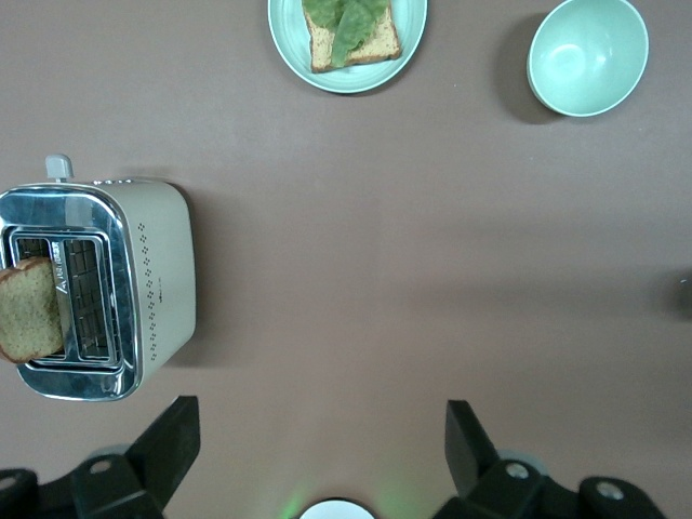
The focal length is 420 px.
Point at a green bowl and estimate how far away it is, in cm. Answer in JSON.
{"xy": [589, 45], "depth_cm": 52.0}
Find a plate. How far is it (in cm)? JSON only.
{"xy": [359, 76], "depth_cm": 55.1}
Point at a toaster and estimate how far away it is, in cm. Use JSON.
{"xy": [114, 237], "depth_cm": 43.9}
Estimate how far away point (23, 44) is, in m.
0.57
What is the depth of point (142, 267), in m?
0.47
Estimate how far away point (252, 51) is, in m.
0.56
